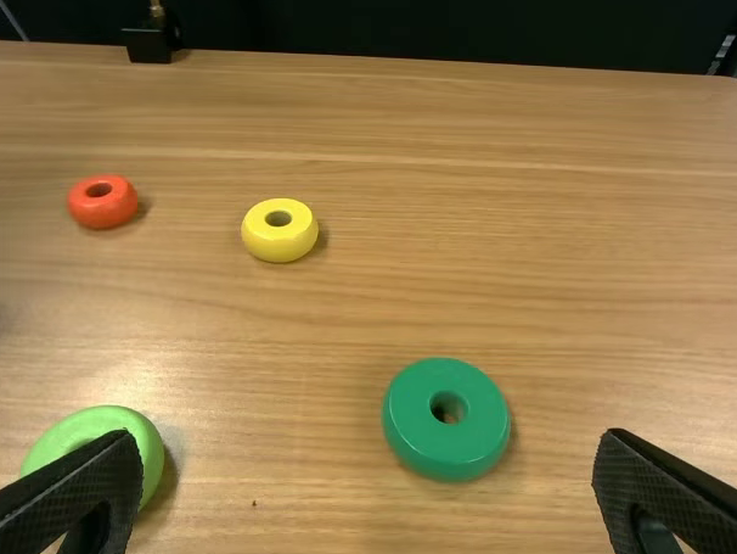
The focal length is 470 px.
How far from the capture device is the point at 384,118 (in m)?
0.447

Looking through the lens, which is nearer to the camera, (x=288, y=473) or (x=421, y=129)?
(x=288, y=473)

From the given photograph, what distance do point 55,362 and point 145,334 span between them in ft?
0.147

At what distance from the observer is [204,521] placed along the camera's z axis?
0.189m

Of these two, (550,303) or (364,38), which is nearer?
(550,303)

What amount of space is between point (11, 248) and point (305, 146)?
0.226 metres

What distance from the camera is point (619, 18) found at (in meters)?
0.606

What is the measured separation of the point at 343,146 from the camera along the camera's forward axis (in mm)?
407

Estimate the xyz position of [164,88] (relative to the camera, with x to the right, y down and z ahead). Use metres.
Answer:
(-0.206, -0.191, 0.474)

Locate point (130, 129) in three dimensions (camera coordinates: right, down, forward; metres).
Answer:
(-0.210, -0.130, 0.413)

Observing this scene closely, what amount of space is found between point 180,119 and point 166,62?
14.2 cm

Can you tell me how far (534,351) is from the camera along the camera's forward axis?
10.22 inches

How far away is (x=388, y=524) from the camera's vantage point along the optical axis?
19.2 centimetres

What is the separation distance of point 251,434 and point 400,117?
334 mm

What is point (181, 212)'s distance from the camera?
1.091ft

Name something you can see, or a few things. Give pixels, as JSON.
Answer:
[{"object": "dark green ring", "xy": [444, 449]}]

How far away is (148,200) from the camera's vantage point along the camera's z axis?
341mm

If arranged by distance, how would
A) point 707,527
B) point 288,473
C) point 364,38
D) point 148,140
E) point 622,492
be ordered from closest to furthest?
1. point 707,527
2. point 622,492
3. point 288,473
4. point 148,140
5. point 364,38
